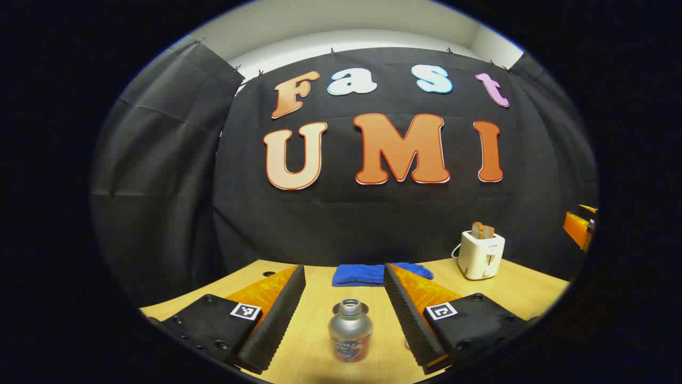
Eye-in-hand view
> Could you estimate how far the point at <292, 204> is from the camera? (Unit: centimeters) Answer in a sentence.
From the viewpoint of this photo, the point at <292, 204> is 66.9 cm away.
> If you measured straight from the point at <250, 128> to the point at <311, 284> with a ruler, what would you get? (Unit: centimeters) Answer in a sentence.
The distance separating the point at <250, 128> and the point at <311, 284> is roughly 85.1 cm.
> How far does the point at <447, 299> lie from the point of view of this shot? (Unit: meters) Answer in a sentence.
From the viewpoint of this photo, the point at <447, 299> is 0.072 m away.
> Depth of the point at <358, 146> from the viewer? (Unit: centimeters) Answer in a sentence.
In camera coordinates, the point at <358, 146> has a depth of 61.8 cm.
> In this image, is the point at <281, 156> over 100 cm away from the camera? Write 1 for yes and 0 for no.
0
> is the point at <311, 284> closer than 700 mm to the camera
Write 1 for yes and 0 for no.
1
